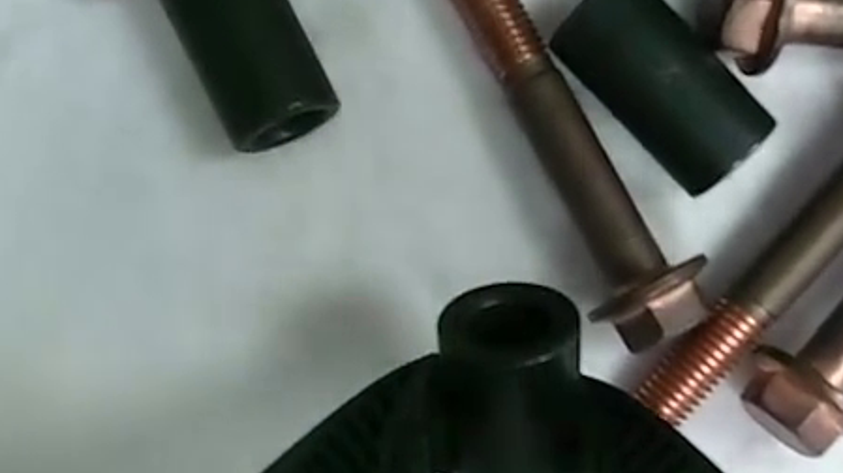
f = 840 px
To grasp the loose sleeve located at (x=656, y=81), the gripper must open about 17 millimeters.
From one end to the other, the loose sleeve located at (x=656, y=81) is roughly 35 millimeters.
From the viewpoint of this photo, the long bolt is 139 millimeters away.
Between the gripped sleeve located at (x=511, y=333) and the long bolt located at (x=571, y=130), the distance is 37 millimeters.
